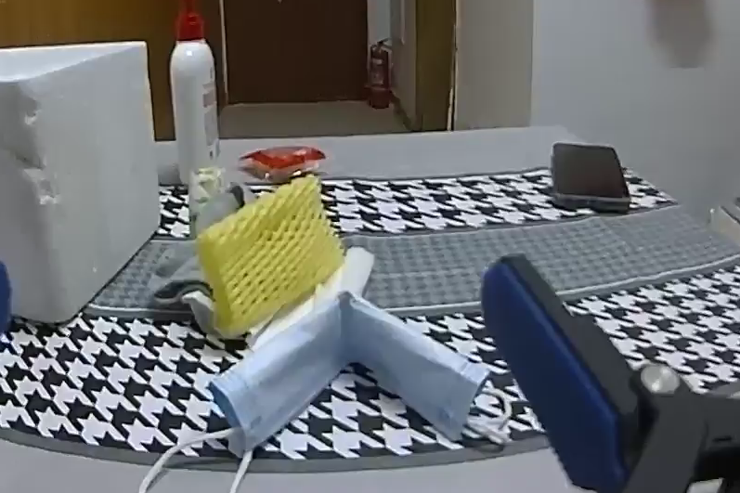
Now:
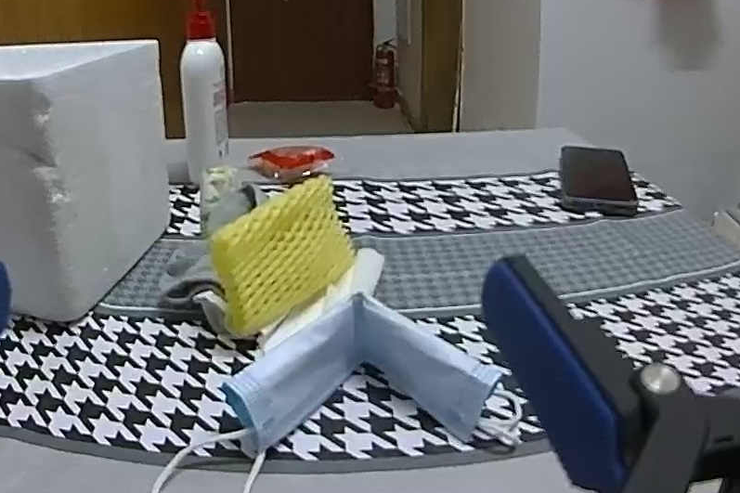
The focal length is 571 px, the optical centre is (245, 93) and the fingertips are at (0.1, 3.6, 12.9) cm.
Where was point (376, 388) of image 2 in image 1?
[365, 387]
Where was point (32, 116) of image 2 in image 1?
[20, 118]
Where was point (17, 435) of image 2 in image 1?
[7, 436]
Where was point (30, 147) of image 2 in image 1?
[18, 148]
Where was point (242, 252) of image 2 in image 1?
[229, 251]
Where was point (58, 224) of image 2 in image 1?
[46, 225]
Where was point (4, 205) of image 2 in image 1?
out of view
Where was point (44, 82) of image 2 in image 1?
[31, 84]
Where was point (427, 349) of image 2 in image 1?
[415, 348]
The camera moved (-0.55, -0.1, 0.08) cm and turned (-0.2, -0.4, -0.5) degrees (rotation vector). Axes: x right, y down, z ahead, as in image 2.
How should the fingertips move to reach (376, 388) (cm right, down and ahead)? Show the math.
Same point in image 1: (365, 387)
Lens distortion: too large to triangulate
Depth by eye ~ 26.7 cm
Right of the camera ~ 7.0 cm
Down from the camera ~ 15.6 cm
Offset = (right, down, depth) - fingertips = (7.0, 15.6, 26.7) - (0.1, 3.6, 12.9) = (6.9, 12.0, 13.8) cm
Between the fingers? no
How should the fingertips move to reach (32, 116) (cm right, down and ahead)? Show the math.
Same point in image 1: (20, 118)
Lens distortion: small
With the camera's turn undone = (20, 118) rotated by (0.2, 0.4, 0.5) degrees = (24, 114)
Parallax in x = 24 - 32 = -8 px, too small to triangulate
Depth by eye ~ 30.6 cm
Right of the camera ~ -12.0 cm
Down from the camera ~ 1.3 cm
Offset = (right, down, depth) - fingertips = (-12.0, 1.3, 30.6) - (0.1, 3.6, 12.9) = (-12.1, -2.3, 17.7) cm
Between the fingers? no
